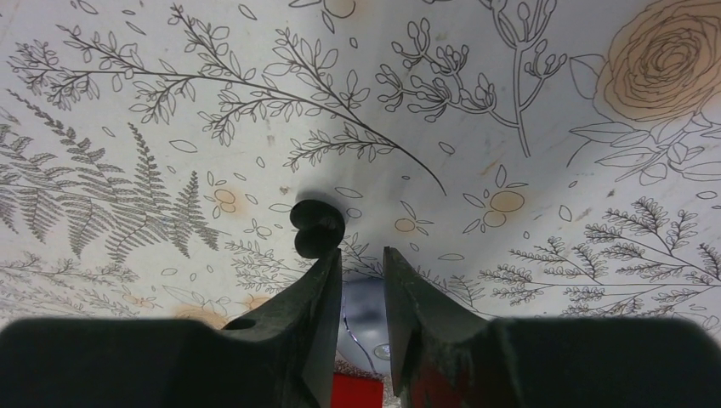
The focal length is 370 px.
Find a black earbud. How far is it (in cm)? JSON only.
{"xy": [316, 218], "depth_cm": 15.1}
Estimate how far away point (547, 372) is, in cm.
3.0
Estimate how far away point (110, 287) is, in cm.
22.0
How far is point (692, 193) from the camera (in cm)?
13.3
